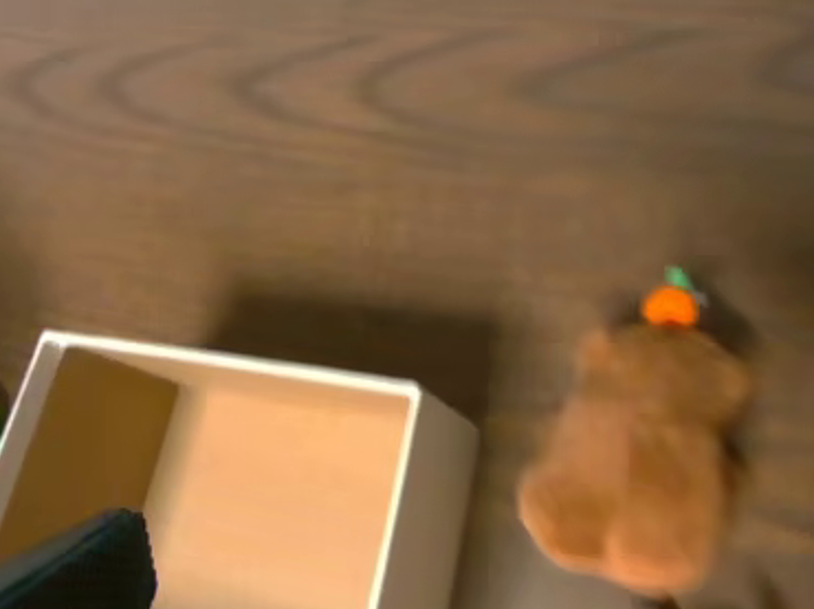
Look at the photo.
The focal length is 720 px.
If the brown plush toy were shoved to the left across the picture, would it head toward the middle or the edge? The middle
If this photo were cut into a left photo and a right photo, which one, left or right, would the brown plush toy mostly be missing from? Left
